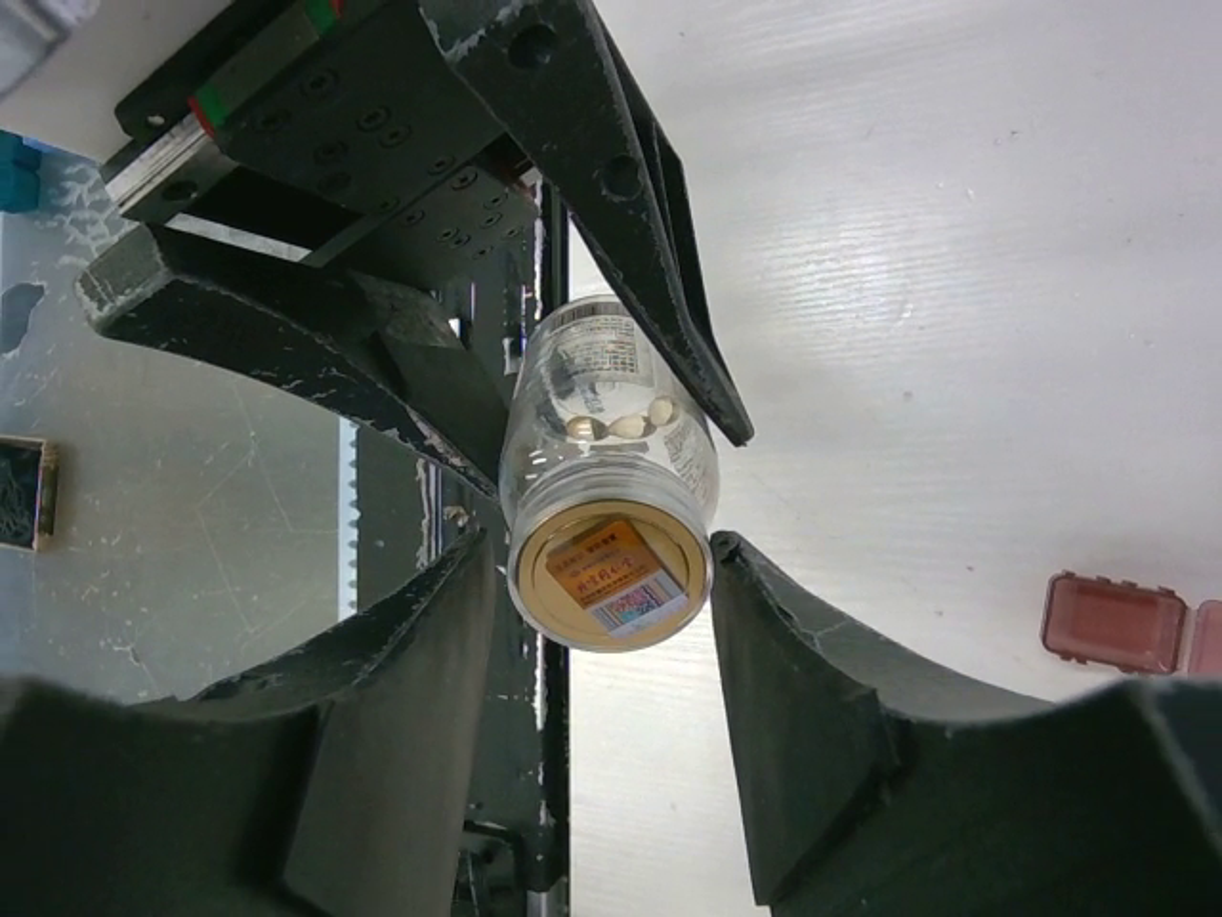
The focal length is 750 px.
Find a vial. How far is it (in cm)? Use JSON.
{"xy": [608, 459], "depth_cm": 14.3}
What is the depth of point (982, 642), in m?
0.279
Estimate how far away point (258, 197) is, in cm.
14.2
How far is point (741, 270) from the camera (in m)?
0.322
